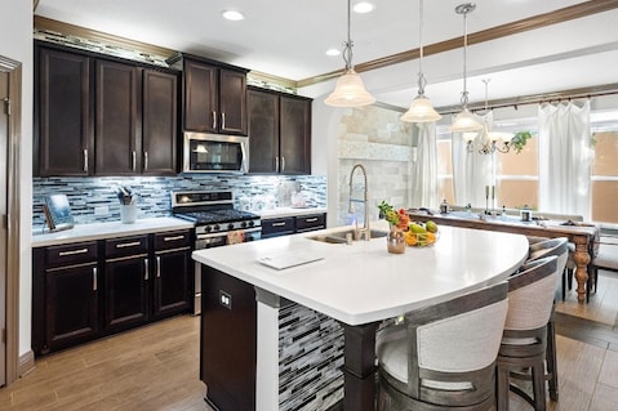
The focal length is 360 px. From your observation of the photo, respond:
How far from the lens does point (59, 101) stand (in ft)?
9.52

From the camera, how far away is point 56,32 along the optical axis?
3.07 meters

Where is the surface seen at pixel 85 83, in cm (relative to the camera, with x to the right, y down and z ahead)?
(-190, -105, 300)

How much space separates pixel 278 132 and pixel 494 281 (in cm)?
343

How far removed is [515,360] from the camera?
1700mm

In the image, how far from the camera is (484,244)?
2.45 m

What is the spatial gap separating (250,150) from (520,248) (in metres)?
3.09

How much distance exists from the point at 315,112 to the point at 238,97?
129 cm

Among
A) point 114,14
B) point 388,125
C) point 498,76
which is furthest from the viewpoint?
point 388,125

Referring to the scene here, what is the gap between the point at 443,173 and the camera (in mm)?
7106

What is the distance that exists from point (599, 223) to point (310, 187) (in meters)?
4.43

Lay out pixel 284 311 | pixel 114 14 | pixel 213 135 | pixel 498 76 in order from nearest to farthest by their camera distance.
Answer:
pixel 284 311 → pixel 114 14 → pixel 213 135 → pixel 498 76

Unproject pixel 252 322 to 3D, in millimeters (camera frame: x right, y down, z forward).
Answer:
(-280, 577, 1817)

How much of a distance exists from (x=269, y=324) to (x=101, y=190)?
8.60ft

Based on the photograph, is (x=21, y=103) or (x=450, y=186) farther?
(x=450, y=186)

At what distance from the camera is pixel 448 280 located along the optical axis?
1612 mm

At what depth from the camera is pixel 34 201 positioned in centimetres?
309

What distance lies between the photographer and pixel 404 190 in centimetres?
701

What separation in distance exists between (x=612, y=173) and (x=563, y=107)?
1.22 metres

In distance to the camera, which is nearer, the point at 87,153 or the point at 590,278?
the point at 87,153

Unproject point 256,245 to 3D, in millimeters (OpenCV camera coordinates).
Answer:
(-340, 251, 2332)

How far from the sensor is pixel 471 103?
6.23 m

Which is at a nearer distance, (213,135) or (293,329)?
(293,329)
